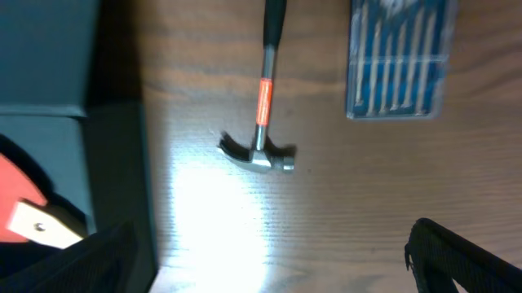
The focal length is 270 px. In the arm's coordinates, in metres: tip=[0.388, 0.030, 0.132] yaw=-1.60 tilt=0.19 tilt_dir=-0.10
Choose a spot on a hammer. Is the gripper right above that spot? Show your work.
Hammer: at (259, 159)
Going straight down, the gripper lands at: (257, 149)
Gap right in the image ≈ 0.002 m
Gap up in the image ≈ -0.008 m
Image right, in the arm's axes = (cos(yaw), sin(yaw)) = (cos(-1.60), sin(-1.60)) = (-0.029, -1.000)
Image up, in the arm's axes = (-sin(yaw), cos(yaw)) = (1.000, -0.029)
Move = gap right * image right + gap up * image up = 0.002 * (-0.029, -1.000) + (-0.008) * (1.000, -0.029) = (-0.008, -0.002) m
Target = tip + move = (0.388, 0.030) + (-0.008, -0.002) = (0.380, 0.028) m
Length of the move = sqrt((-0.008)^2 + (-0.002)^2) = 0.008 m
Lined up (within 0.02 m)? 0.008 < 0.02, so yes
